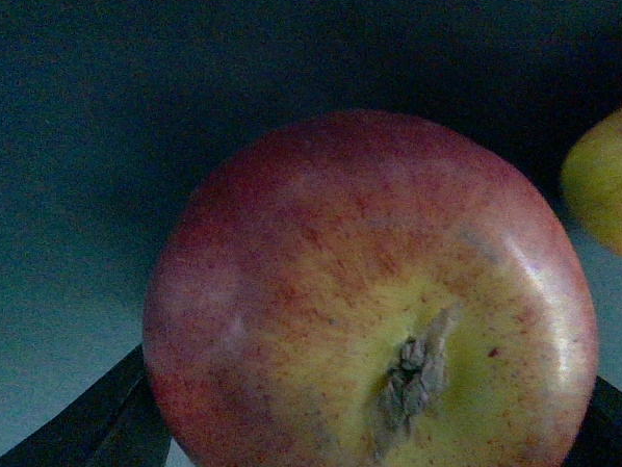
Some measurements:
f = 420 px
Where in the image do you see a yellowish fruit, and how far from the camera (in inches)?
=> 612,172, 4 inches
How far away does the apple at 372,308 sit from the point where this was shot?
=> Looks like 2 inches.
